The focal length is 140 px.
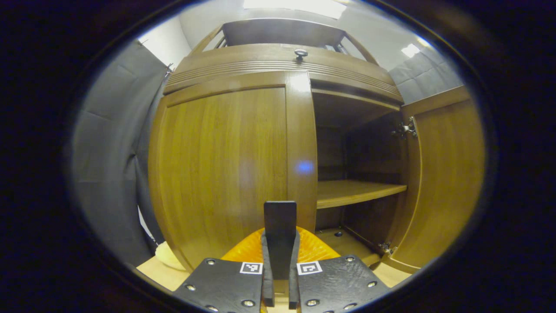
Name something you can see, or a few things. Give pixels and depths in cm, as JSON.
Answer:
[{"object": "shoe cabinet", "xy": [282, 60], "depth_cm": 10.7}]

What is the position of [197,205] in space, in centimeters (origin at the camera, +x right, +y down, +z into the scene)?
(-8.1, 5.4, 11.7)

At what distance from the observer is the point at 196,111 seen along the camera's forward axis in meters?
0.120

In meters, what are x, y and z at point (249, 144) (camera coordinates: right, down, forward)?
(-0.023, -0.013, 0.116)

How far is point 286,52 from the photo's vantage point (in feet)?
0.350

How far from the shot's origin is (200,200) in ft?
0.383

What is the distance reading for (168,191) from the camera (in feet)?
0.391

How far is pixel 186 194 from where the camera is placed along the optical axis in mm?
118

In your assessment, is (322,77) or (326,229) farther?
(326,229)

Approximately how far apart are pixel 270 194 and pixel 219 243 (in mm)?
90

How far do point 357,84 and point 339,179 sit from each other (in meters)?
0.244

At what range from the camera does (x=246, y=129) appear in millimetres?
117

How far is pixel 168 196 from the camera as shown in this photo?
119 mm

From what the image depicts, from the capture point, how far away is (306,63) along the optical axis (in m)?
0.107

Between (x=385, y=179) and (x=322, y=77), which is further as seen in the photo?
(x=385, y=179)

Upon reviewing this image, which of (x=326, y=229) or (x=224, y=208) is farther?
(x=326, y=229)

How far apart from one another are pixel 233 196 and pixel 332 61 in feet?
0.614

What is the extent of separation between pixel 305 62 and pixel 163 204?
242 millimetres
